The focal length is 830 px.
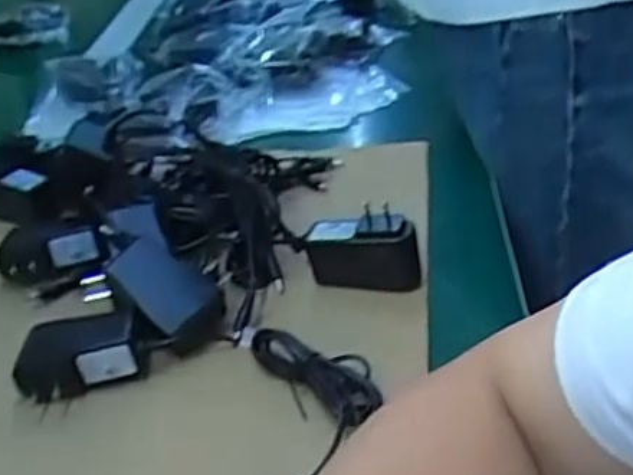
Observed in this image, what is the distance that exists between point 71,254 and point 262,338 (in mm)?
187

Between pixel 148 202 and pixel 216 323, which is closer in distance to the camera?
pixel 216 323

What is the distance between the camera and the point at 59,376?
484mm

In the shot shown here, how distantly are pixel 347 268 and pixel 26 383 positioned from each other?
20.4cm

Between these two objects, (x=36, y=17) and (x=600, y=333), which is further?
(x=36, y=17)

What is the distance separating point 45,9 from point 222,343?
0.793 meters

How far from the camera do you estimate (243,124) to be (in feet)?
2.530

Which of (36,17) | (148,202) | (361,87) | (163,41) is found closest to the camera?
(148,202)

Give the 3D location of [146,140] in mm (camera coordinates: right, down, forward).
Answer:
(-148, -85, 735)

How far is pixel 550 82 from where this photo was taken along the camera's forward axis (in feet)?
1.878

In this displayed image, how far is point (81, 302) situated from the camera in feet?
1.827

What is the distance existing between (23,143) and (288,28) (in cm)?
32.0

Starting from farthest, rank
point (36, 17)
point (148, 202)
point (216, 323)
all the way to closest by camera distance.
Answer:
point (36, 17) → point (148, 202) → point (216, 323)

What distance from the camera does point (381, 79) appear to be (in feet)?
2.861

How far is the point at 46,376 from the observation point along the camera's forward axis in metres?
0.482

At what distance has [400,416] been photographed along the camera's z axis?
34.7 centimetres

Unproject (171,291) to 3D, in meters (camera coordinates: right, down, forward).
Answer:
(-0.088, 0.033, 0.512)

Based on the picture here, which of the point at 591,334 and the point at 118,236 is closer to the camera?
the point at 591,334

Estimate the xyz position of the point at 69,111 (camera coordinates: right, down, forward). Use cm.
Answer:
(-24.8, -12.6, 85.1)

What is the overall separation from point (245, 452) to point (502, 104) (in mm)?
309

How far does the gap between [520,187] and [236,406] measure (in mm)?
269

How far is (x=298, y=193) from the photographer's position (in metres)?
0.674

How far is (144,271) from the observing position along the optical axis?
515mm
